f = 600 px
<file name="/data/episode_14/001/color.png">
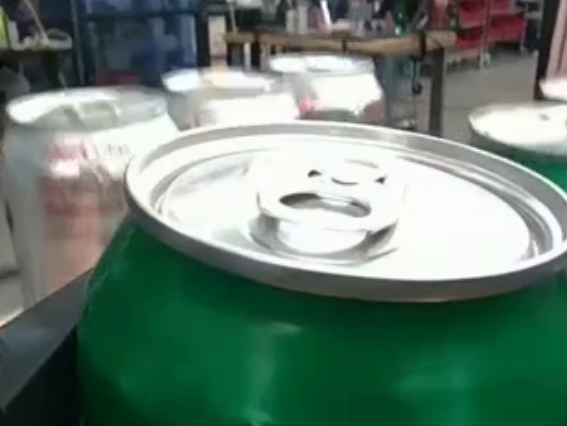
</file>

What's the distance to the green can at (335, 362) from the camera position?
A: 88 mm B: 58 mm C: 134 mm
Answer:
B
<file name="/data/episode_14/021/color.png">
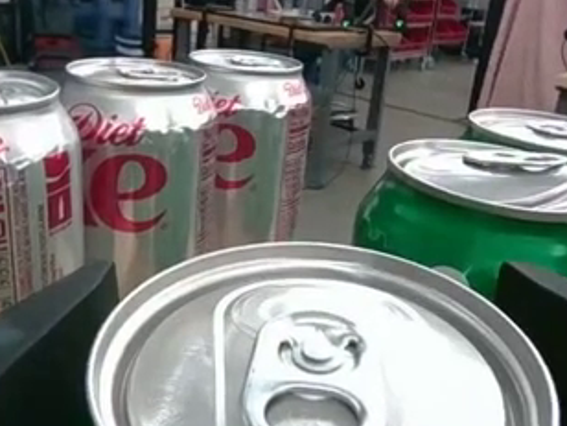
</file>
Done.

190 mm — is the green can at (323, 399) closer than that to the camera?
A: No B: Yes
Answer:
B
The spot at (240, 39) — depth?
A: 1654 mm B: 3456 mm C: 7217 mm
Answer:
B
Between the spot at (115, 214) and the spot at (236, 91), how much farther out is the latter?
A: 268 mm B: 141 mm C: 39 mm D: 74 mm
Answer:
C
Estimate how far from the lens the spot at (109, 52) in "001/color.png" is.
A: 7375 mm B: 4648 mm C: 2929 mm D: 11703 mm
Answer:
B
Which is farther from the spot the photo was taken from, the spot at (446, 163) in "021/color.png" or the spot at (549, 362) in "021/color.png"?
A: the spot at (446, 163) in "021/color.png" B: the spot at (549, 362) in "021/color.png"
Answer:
A
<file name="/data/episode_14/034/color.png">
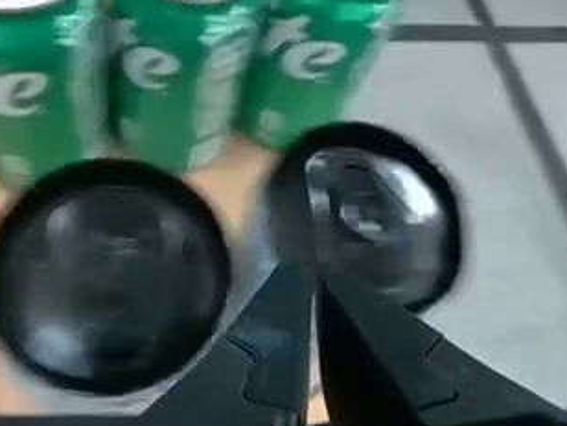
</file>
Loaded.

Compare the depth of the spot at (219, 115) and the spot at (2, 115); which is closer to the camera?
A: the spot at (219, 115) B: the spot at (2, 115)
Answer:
B
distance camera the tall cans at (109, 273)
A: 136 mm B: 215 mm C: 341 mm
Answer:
A
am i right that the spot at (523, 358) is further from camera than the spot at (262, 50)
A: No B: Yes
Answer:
B
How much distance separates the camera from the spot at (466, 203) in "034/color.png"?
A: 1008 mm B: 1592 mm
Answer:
B
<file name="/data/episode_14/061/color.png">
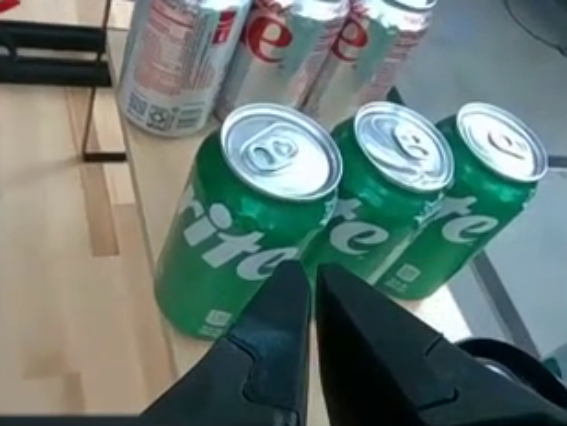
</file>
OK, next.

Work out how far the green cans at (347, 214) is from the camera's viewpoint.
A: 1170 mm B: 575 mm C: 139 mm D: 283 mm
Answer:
D
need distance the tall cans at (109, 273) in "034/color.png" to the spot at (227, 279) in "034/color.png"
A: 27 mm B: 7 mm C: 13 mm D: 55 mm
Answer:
A
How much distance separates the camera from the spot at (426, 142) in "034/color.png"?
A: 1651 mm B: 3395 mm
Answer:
A
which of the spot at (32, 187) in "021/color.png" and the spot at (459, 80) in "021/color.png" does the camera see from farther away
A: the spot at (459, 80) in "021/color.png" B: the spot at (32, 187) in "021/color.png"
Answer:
A
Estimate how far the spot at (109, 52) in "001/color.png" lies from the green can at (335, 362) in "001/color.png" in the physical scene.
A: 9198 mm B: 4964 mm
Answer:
B
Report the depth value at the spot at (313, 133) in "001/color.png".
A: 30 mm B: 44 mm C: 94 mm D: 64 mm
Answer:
C
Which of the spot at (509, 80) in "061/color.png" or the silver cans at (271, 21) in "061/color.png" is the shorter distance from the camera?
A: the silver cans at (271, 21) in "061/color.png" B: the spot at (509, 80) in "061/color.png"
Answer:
A
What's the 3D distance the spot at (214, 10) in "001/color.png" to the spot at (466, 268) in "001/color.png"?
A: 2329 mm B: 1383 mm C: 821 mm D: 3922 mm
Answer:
D
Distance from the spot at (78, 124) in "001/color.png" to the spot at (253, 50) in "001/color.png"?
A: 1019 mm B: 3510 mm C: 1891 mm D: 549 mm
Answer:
B
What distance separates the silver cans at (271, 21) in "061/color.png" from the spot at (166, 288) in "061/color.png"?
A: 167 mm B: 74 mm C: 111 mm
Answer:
A
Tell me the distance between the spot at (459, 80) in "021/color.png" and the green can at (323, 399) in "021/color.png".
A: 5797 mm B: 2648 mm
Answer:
A
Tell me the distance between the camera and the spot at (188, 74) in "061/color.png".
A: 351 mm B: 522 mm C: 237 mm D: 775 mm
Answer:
A
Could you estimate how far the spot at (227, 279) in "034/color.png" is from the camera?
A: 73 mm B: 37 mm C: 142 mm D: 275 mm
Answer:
C
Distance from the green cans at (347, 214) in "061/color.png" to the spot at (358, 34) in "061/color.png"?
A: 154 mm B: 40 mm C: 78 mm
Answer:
A
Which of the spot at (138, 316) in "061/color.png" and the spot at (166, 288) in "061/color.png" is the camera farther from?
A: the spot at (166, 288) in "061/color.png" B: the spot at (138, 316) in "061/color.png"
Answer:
B
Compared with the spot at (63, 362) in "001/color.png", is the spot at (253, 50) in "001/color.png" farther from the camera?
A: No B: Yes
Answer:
B
